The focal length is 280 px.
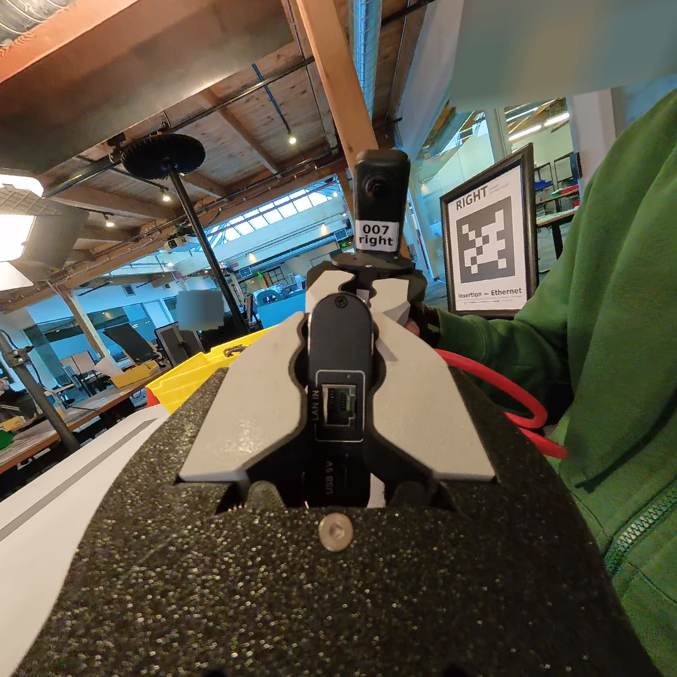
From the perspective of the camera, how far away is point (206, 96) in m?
3.086

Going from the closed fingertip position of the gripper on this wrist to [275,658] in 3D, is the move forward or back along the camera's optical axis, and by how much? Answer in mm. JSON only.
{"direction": "back", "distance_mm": 106}

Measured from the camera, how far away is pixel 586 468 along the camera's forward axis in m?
0.217

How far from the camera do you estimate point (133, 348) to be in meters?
2.750

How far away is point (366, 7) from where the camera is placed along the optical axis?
1977 mm

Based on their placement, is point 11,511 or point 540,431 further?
point 11,511

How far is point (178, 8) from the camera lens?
5.573ft

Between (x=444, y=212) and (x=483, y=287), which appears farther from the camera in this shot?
(x=444, y=212)

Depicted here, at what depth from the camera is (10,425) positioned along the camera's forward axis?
171.1 centimetres

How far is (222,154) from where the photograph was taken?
15.361 ft

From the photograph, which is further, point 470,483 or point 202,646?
point 470,483

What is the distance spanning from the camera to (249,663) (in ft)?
0.121

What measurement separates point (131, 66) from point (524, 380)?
278.2 cm

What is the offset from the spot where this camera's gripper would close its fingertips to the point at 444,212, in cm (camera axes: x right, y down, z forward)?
(26.7, -30.6, 57.0)

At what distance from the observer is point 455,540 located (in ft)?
0.159

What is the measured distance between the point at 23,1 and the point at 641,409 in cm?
249.6

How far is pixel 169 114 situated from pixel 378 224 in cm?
426.3

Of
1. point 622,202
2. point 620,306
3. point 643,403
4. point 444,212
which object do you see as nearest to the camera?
point 643,403

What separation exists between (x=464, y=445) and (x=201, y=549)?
0.191 ft

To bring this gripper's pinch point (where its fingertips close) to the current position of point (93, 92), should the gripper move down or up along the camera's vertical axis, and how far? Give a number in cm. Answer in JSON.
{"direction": "up", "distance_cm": 161.6}

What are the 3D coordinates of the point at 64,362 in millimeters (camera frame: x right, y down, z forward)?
(-4193, 364, 4349)

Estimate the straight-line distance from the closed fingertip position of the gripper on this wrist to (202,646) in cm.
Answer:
11.9

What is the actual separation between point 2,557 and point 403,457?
1.887 ft

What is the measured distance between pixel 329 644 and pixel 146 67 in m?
2.782

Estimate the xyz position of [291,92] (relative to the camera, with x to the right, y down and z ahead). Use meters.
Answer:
(-0.649, -3.371, 3.887)

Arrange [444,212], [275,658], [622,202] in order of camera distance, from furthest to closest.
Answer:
[444,212], [622,202], [275,658]

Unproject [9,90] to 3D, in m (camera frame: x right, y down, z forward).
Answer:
(-2.190, -1.651, 1.890)
